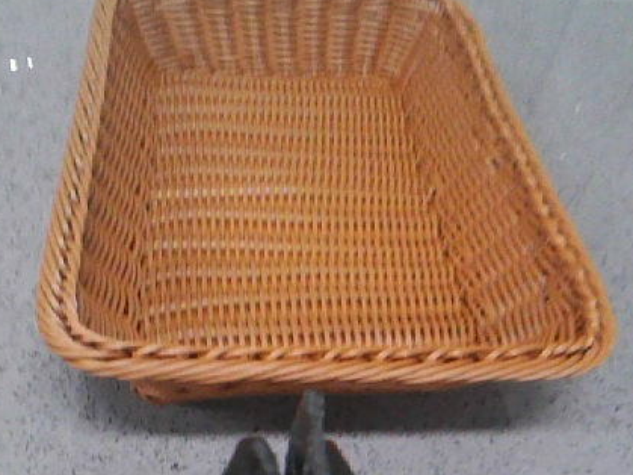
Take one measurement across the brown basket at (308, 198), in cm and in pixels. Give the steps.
Actual span: about 24.0 cm
Opposite edges: (58, 198), (556, 198)
Span in pixels = 556 - 58 = 498 px
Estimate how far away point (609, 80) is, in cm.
59.3
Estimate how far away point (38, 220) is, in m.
0.419
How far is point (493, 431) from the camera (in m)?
0.355
